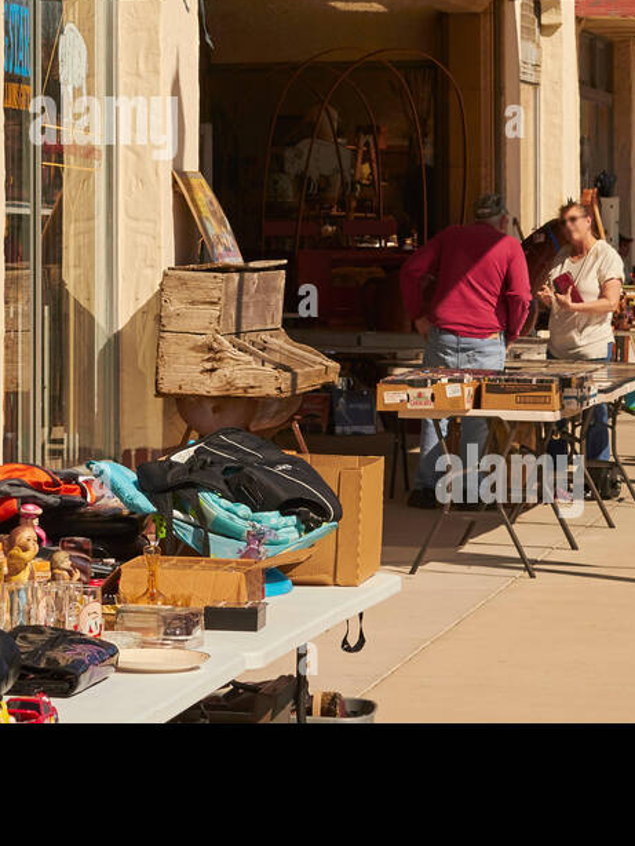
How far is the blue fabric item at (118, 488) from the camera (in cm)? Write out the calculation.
Opposite edges: (98, 460), (152, 513)
Real size: about 24.5 cm
Size in pixels = sqrt((152 - 98)^2 + (513 - 460)^2) = 76 px
Focal length: about 2080 px
Distance = focal length * real size / size in pixels = 2080 * 24.5 / 76 = 670.5 cm
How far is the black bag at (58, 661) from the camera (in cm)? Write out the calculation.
Opposite edges: (18, 659), (115, 667)
Real size: about 24.0 cm
Size in pixels = sqrt((115 - 18)^2 + (667 - 659)^2) = 97 px
Distance = focal length * real size / size in pixels = 2080 * 24.0 / 97 = 514.6 cm
